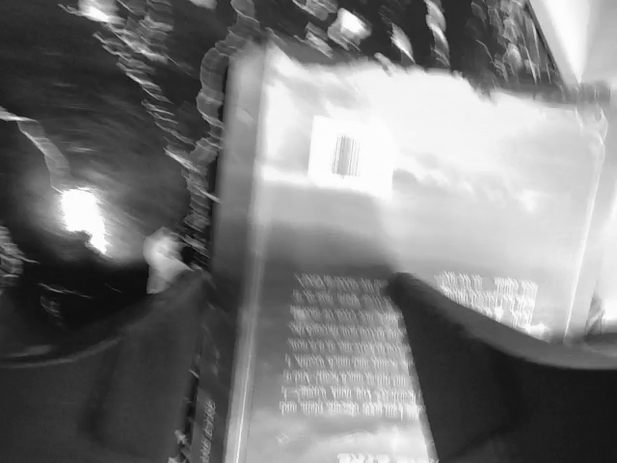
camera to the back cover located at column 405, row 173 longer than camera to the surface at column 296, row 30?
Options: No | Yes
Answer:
No
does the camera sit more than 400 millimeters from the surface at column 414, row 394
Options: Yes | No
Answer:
No
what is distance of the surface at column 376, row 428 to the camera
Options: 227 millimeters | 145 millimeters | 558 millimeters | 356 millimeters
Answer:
145 millimeters
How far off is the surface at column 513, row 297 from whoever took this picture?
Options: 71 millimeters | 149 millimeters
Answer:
149 millimeters
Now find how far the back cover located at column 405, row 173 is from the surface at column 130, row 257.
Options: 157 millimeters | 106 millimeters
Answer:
106 millimeters
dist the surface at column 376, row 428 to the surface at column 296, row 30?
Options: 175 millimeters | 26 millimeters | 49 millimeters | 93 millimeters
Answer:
175 millimeters
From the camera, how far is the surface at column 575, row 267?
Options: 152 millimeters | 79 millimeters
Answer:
152 millimeters
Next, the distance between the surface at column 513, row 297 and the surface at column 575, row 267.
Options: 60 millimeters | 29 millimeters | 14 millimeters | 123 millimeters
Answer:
29 millimeters
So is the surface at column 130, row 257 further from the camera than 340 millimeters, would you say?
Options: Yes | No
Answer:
No
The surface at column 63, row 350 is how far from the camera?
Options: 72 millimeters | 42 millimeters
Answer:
72 millimeters
